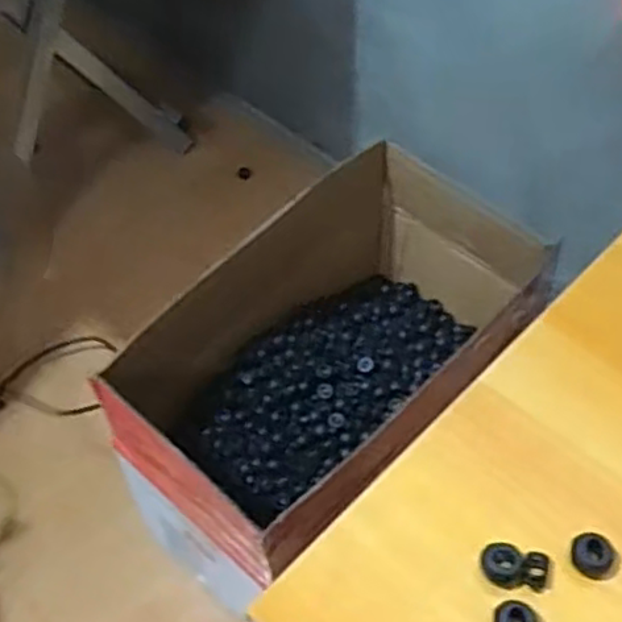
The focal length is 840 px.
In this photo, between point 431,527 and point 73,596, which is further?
point 73,596

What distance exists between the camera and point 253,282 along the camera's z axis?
0.735 m

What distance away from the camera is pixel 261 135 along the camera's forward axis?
1217 mm

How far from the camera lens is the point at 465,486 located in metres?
0.377

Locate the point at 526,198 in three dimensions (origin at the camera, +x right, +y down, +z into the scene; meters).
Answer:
(0.241, -0.126, 0.948)

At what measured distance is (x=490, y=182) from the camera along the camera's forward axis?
963 mm

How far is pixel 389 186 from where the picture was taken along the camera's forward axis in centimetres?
84.3

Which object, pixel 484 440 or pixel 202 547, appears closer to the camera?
pixel 484 440

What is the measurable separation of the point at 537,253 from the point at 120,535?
0.504 m

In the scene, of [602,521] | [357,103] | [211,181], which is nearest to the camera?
[602,521]

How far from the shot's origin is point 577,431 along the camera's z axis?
0.389 m

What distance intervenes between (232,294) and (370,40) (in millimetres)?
422

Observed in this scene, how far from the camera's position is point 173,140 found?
1153mm

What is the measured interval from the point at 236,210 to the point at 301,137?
135 millimetres

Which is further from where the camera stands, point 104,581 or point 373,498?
point 104,581

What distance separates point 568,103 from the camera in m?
0.886

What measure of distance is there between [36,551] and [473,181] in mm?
631

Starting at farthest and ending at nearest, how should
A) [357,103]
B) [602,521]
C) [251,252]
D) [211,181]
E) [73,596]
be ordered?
1. [211,181]
2. [357,103]
3. [73,596]
4. [251,252]
5. [602,521]

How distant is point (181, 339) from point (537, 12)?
505mm

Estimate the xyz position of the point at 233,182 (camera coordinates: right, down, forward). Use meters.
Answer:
(-0.109, -0.181, 1.183)

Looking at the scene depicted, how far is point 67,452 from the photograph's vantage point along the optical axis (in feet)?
2.945

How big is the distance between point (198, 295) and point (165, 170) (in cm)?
51.9

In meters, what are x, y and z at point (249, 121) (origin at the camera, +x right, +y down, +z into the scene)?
(-0.090, -0.276, 1.226)
